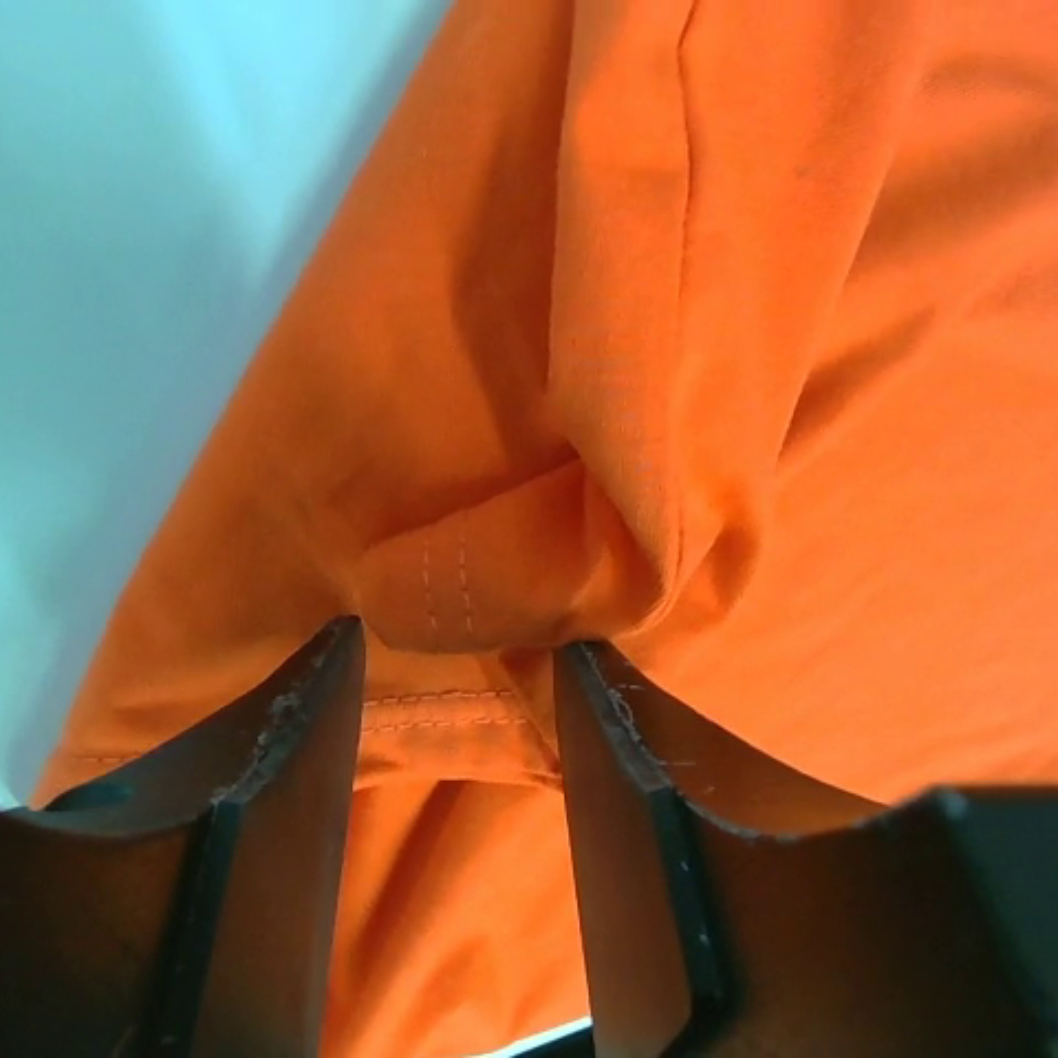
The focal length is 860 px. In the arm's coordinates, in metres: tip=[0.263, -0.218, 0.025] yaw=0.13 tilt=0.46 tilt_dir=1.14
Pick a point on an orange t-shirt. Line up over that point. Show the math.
Orange t-shirt: at (715, 336)
Spot straight below the gripper: (455, 638)
Offset right in the image ~ 0.042 m
Offset up in the image ~ 0.050 m
Image right, in the arm's axes = (cos(yaw), sin(yaw)) = (cos(0.13), sin(0.13)) = (0.992, 0.130)
Image up, in the arm's axes = (-sin(yaw), cos(yaw)) = (-0.130, 0.992)
Move = offset right * image right + offset up * image up = 0.042 * (0.992, 0.130) + 0.050 * (-0.130, 0.992) = (0.035, 0.055) m
Target = tip + move = (0.263, -0.218) + (0.035, 0.055) = (0.298, -0.163) m
Distance to move = sqrt(0.035**2 + 0.055**2) = 0.065 m
Already lined up (within 0.02 m)? 0.065 >= 0.02, so no
